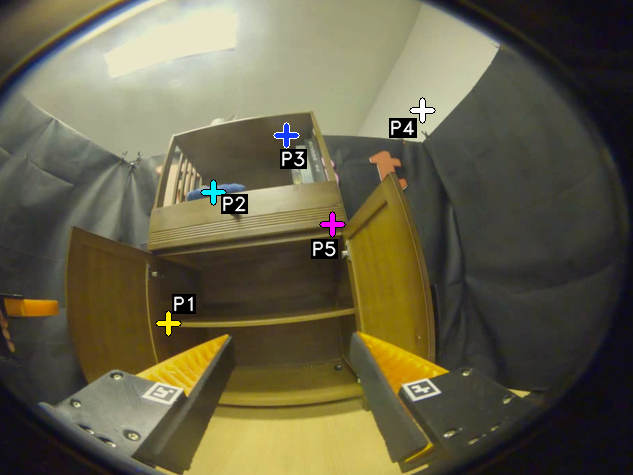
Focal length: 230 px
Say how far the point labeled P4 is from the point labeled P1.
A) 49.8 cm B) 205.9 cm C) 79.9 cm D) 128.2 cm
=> B
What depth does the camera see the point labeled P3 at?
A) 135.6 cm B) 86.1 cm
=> B
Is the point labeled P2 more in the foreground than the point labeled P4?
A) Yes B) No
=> A
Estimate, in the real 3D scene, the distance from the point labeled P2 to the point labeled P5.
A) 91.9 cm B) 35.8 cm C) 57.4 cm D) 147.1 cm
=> B
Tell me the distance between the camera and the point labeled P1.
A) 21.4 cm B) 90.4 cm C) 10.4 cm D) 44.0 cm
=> D
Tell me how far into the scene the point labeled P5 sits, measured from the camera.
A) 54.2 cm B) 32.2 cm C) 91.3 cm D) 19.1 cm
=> A
